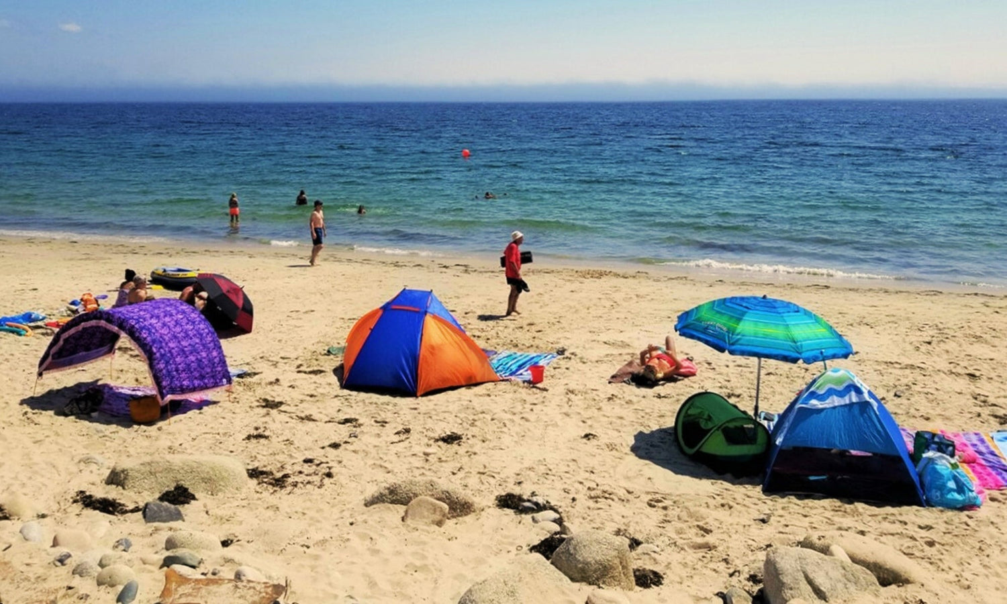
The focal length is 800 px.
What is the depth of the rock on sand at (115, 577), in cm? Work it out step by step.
Endpoints: (95, 578), (134, 573)
Real size ≈ 28.6 cm
Size in pixels = √((134 - 95)² + (578 - 573)²) = 39 px
Distance from the camera = focal length × real size / size in pixels = 800 × 28.6 / 39 = 586.7 cm
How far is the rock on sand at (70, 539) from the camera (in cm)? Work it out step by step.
Endpoints: (53, 537), (92, 543)
Real size ≈ 33.4 cm
Size in pixels = √((92 - 53)² + (543 - 537)²) = 39 px
Distance from the camera = focal length × real size / size in pixels = 800 × 33.4 / 39 = 685.1 cm
